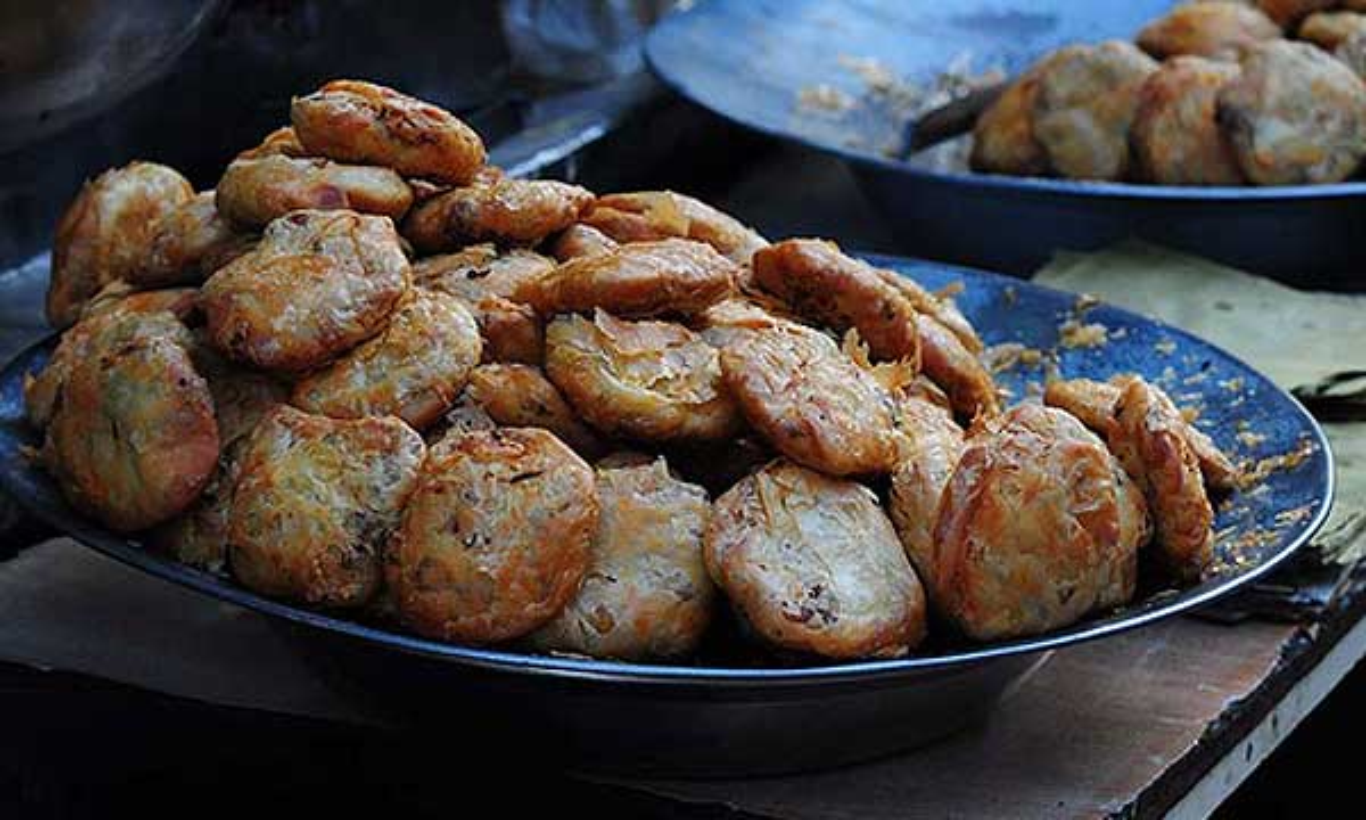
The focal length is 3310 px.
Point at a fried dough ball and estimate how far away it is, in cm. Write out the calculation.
Position in the image: (1034, 527)
Edges: (975, 638), (1084, 429)
Span in pixels = sqrt((1084 - 975)^2 + (638 - 429)^2) = 236 px
Actual span: about 7.5 cm
Distance from the camera = focal length * actual span / span in pixels = 3310 * 7.5 / 236 = 105.2 cm
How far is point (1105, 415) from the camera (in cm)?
113.5
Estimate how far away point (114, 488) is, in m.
1.085
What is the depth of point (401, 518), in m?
1.061
